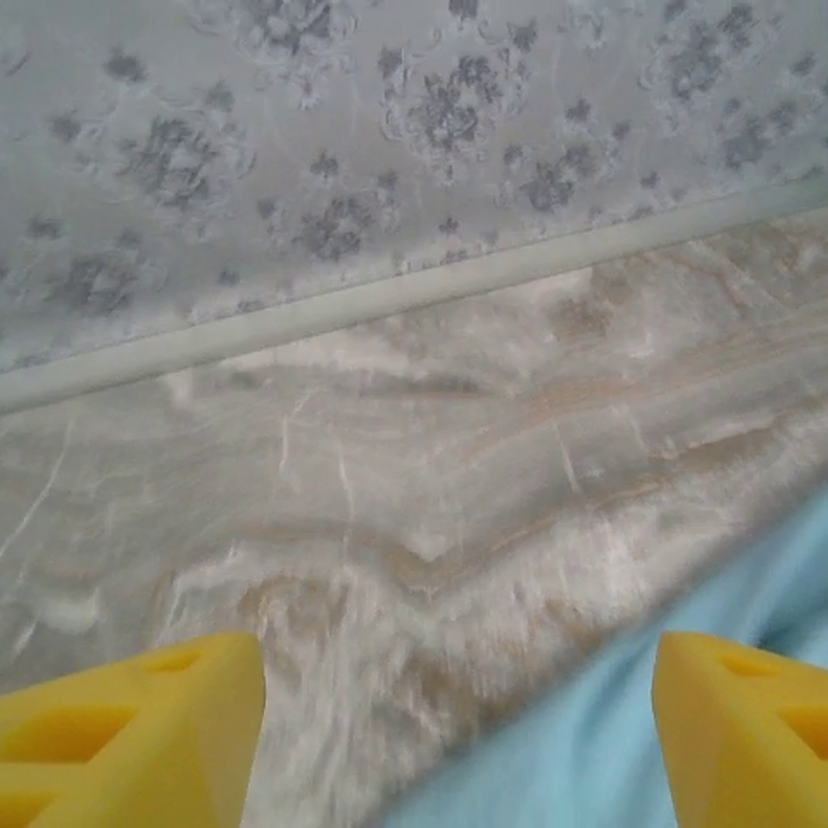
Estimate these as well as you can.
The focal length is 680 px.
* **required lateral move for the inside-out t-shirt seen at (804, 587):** right
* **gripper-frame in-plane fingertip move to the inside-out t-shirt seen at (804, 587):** 15.7 centimetres to the right and 12.9 centimetres down
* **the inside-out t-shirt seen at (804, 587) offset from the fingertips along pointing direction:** 17.3 centimetres
